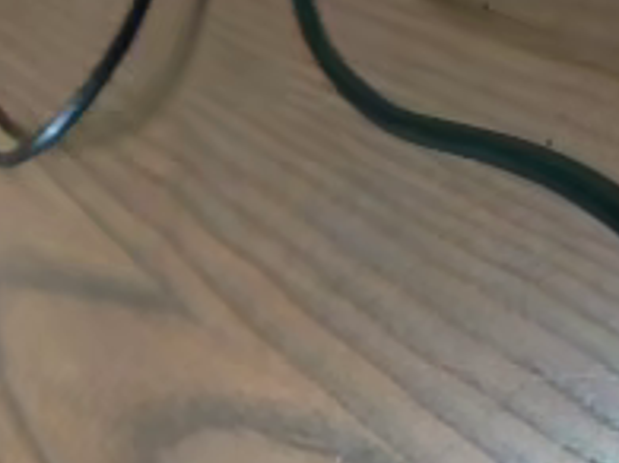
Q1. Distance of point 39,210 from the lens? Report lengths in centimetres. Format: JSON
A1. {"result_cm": 31.5}

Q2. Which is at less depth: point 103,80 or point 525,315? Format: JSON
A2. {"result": "point 525,315"}

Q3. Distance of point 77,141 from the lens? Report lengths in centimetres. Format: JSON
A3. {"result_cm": 30.4}

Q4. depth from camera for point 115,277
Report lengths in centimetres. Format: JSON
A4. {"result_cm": 28.5}

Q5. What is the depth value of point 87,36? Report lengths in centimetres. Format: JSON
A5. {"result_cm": 30.6}

